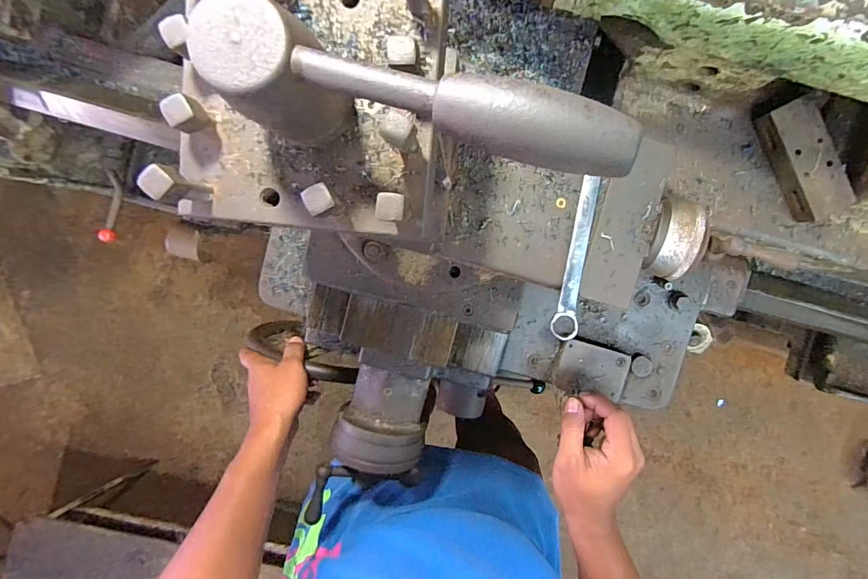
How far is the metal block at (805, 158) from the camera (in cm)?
41.1
